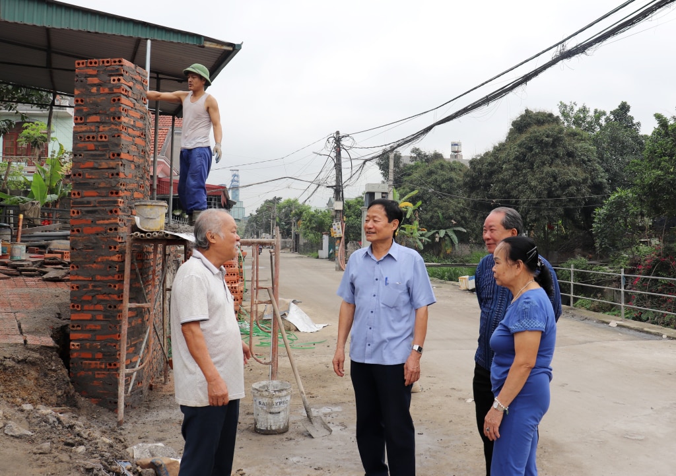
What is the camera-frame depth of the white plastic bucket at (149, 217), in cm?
443.8
